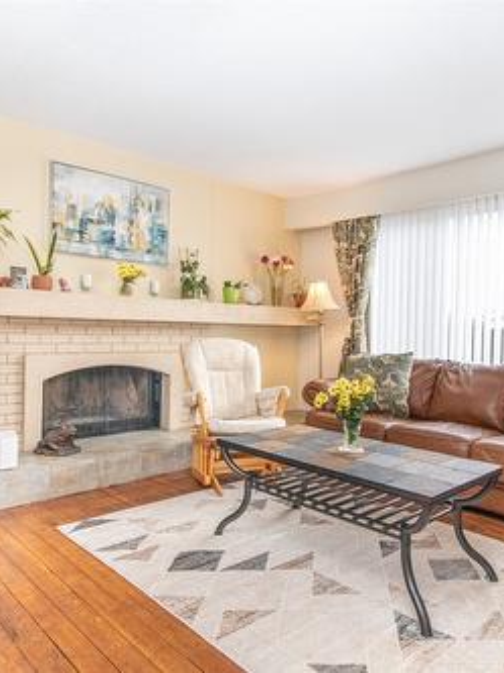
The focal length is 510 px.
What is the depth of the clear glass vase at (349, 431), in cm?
263.5
